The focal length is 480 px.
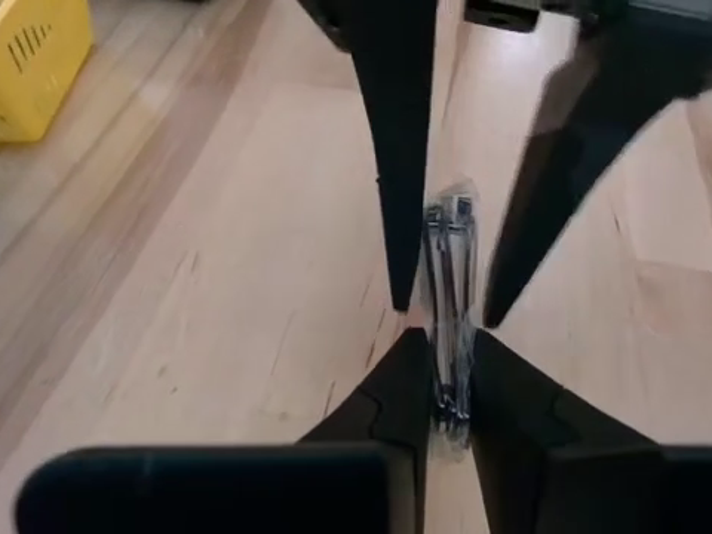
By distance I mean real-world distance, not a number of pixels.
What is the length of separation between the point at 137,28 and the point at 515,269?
0.949ft

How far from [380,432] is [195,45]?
29.0 cm

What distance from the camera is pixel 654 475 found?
0.034m

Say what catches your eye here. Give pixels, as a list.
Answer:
- thin clear toothbrush (447, 254)

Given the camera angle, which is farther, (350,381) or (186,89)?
(186,89)

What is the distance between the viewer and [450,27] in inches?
11.84

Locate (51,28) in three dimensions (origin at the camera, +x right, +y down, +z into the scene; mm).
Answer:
(-141, -111, 238)

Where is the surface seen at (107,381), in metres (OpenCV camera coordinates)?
(-0.084, 0.039, 0.172)

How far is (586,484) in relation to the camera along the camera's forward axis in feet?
0.147

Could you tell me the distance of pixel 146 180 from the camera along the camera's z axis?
0.228m

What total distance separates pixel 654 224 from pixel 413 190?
0.155 metres

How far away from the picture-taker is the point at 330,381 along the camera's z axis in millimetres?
169

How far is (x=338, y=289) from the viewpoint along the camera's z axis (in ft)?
0.626

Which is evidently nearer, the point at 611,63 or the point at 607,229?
the point at 611,63

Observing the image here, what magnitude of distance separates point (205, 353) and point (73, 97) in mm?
173

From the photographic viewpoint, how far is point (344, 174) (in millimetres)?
227

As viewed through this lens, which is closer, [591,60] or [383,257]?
[591,60]

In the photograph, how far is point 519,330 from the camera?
17.8 centimetres
